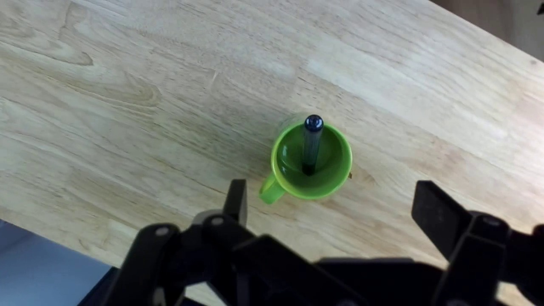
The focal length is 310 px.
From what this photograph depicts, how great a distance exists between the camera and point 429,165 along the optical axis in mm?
428

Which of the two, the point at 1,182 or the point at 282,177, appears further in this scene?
the point at 1,182

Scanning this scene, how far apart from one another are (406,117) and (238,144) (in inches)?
8.95

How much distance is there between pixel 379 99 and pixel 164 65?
282mm

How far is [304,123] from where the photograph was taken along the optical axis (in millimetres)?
300

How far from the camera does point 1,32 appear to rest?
39.2 cm

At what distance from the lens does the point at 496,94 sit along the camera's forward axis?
1.333ft

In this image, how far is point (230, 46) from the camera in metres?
0.395

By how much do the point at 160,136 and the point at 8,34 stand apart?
0.726ft

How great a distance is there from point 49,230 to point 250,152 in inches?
12.47

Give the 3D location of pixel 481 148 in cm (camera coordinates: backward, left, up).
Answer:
(-42.2, -28.1, 0.9)

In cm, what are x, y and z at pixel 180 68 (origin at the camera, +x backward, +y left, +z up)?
(-40.1, 12.0, 11.1)

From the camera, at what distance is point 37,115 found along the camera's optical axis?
41.5 cm

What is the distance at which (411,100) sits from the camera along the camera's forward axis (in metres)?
0.409

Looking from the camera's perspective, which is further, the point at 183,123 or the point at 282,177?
the point at 183,123

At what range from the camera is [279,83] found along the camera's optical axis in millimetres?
405

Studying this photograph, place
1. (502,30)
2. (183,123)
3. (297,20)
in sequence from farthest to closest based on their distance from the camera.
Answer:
(502,30) > (183,123) > (297,20)

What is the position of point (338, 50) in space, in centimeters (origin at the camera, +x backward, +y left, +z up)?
(-39.6, -8.3, 13.3)

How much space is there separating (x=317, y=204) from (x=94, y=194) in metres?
0.315

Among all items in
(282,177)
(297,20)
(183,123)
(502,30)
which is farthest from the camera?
(502,30)

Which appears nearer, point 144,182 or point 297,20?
point 297,20

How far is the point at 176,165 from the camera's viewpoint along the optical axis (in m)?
0.430

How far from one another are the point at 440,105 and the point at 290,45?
0.693 feet
